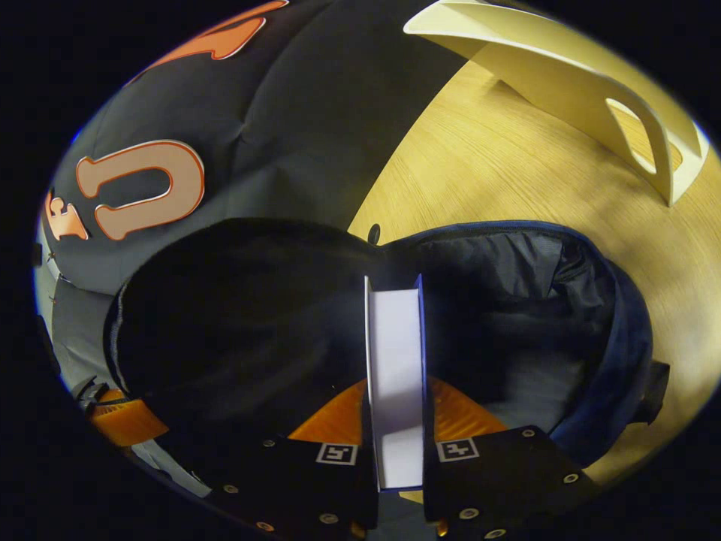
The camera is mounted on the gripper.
measured distance the book located at x=394, y=354 to the bag located at x=550, y=300 (cm) ... 13.8
camera depth of the spot at pixel x=306, y=149 (cm) ... 39.1
lens-to-bag located at x=550, y=300 distance (cm) ... 14.9
